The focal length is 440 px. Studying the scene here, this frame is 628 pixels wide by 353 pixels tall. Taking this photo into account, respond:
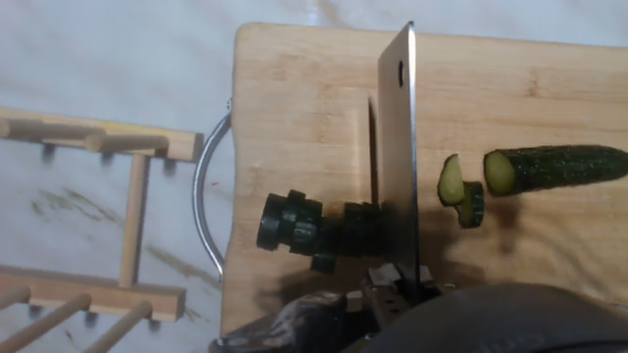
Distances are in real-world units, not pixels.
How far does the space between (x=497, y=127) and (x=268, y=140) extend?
158 millimetres

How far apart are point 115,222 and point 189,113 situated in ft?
0.32

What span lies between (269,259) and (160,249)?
0.08 metres

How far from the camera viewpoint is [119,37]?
12.53 inches

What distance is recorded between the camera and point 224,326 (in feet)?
1.04

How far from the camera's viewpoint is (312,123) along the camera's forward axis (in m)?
0.30

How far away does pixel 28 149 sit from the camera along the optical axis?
322 mm

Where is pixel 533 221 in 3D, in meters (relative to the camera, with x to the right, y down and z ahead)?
(0.149, 0.029, 0.312)

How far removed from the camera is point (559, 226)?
1.024 ft

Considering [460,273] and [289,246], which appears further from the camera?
[460,273]

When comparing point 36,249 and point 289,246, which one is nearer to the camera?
point 289,246

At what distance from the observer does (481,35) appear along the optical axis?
31.9 centimetres

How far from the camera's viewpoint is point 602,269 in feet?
1.03

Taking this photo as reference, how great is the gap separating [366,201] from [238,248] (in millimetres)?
95

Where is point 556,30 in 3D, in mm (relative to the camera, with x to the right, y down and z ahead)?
(170, -107, 321)

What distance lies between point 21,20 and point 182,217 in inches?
7.13

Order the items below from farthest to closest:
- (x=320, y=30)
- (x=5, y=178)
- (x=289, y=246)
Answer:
(x=5, y=178) > (x=320, y=30) > (x=289, y=246)

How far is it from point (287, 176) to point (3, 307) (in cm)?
19.9

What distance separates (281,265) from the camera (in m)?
0.31

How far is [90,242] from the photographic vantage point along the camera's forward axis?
0.33 metres

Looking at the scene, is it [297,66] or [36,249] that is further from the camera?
[36,249]

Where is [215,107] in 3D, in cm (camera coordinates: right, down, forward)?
(-7.6, -5.2, 32.2)

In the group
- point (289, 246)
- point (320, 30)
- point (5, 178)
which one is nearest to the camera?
point (289, 246)
